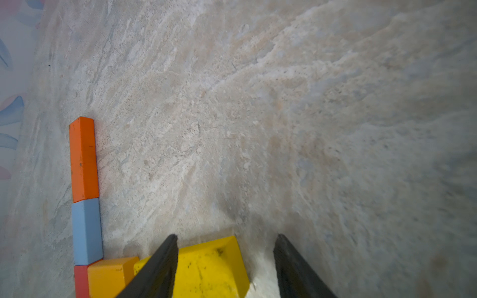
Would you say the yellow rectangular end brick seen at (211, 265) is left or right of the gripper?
left
